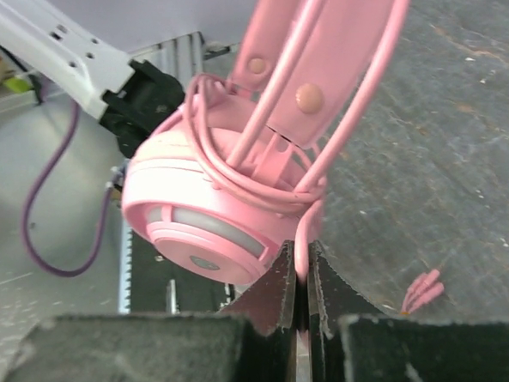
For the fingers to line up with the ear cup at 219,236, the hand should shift four centimetres left.
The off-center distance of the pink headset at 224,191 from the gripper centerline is three centimetres left.
